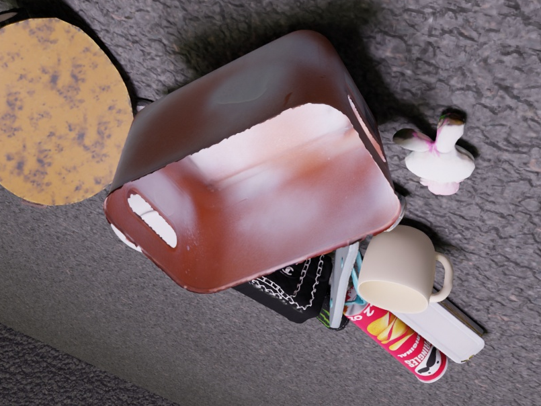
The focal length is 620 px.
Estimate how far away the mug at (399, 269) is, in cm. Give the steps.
Edge pixels: (359, 272), (452, 272)
Actual size across the line of sight ≈ 12.6 cm
Apparent size = 452 - 359 = 93 px
Distance = focal length * actual size / apparent size = 620 * 12.6 / 93 = 84.0 cm
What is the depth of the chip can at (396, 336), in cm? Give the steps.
Edge pixels: (345, 298), (443, 375)
Actual size across the line of sight ≈ 21.3 cm
Apparent size = sqrt((443 - 345)^2 + (375 - 298)^2) = 125 px
Distance = focal length * actual size / apparent size = 620 * 21.3 / 125 = 105.6 cm
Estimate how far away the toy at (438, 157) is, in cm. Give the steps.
Edge pixels: (411, 128), (440, 195)
Actual size across the line of sight ≈ 8.1 cm
Apparent size = sqrt((440 - 411)^2 + (195 - 128)^2) = 73 px
Distance = focal length * actual size / apparent size = 620 * 8.1 / 73 = 68.8 cm
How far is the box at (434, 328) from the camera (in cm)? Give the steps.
Edge pixels: (396, 313), (460, 363)
Actual size across the line of sight ≈ 12.8 cm
Apparent size = sqrt((460 - 396)^2 + (363 - 313)^2) = 81 px
Distance = focal length * actual size / apparent size = 620 * 12.8 / 81 = 98.0 cm
